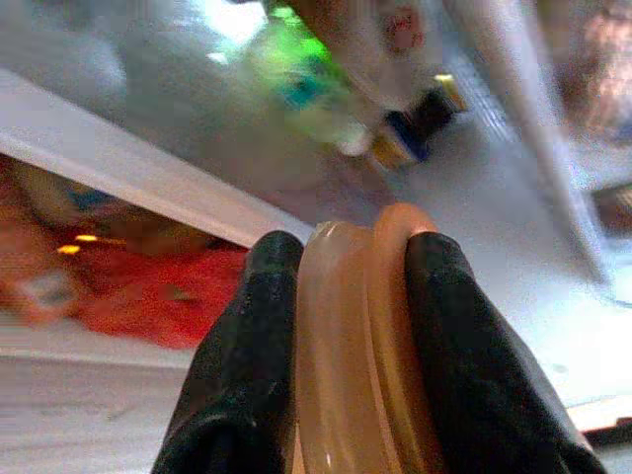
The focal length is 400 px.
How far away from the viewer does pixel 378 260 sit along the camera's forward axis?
3.26 inches

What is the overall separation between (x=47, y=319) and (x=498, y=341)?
41.9 centimetres

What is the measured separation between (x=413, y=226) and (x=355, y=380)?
1.84 inches

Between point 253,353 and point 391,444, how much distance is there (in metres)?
0.026

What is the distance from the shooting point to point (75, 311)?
38.6 cm

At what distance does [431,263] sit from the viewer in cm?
7.9

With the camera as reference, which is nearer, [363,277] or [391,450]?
[391,450]

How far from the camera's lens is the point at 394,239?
0.303 ft

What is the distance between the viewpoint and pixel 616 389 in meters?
0.484

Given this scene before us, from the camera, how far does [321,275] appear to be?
84 mm

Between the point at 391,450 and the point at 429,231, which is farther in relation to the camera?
the point at 429,231

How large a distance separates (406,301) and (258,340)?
0.032m

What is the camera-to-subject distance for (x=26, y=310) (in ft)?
1.161

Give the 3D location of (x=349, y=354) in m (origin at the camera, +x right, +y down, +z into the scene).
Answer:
(0.005, 0.021, 0.071)

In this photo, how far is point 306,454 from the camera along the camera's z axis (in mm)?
66

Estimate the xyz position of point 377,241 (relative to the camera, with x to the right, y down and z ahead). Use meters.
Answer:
(0.012, 0.001, 0.088)

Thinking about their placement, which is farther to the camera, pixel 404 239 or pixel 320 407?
pixel 404 239

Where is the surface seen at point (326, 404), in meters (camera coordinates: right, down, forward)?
(0.001, 0.028, 0.067)

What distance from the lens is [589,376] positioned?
0.506 m

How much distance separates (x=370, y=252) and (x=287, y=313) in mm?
25
